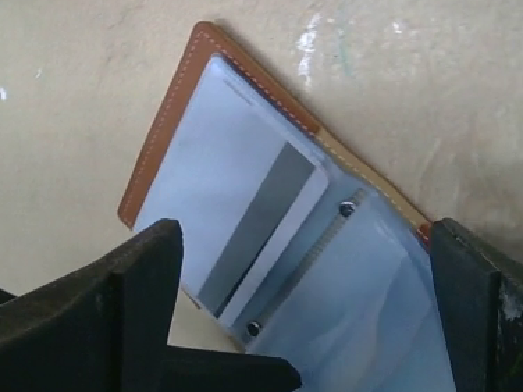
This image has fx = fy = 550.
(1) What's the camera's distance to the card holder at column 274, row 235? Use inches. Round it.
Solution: 7 in
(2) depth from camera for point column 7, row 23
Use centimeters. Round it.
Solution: 27 cm
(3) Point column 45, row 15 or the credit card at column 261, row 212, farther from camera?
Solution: point column 45, row 15
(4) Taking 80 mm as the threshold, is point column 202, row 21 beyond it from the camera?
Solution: yes
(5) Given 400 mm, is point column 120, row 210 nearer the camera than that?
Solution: yes
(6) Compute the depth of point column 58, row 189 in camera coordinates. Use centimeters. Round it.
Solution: 28 cm
